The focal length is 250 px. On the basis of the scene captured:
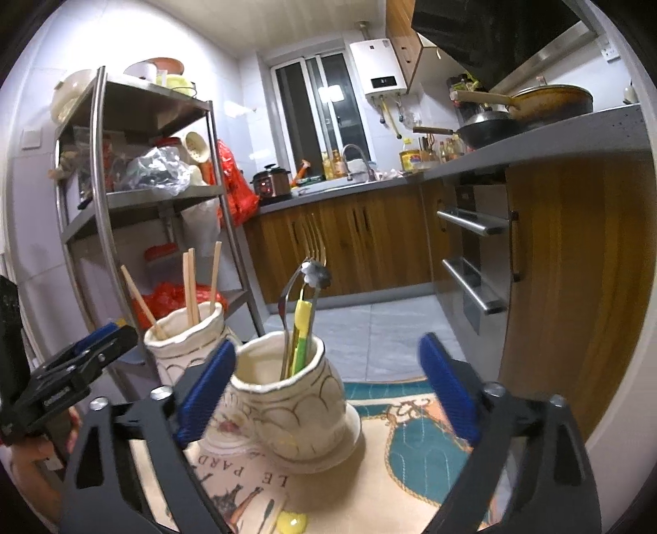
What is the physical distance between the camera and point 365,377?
102.9 cm

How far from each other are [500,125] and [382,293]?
1240 mm

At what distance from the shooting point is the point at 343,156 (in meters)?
1.949

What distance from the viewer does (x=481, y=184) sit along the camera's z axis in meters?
0.546

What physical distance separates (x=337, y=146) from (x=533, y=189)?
2.005m

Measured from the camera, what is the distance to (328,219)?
61.78 inches

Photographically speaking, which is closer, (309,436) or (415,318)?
(309,436)

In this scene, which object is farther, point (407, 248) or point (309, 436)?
point (407, 248)

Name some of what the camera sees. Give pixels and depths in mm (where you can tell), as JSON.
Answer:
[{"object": "spoon", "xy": [283, 305]}, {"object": "metal shelf rack", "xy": [103, 214]}, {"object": "cutlery jar", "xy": [296, 407], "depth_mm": 155}]

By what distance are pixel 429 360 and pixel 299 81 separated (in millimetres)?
2599

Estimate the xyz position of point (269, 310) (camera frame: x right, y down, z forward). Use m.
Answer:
(-0.445, 0.290, 1.860)

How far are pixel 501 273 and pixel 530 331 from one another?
17.7cm

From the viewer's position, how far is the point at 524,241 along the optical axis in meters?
0.387

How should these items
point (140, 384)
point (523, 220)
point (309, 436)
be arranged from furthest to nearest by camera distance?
point (140, 384) > point (523, 220) > point (309, 436)

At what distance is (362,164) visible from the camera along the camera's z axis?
6.172 feet

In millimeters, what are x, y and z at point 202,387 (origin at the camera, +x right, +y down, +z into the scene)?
(-45, 41, 75)

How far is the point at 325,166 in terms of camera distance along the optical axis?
2.058 meters

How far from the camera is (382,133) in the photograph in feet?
5.981
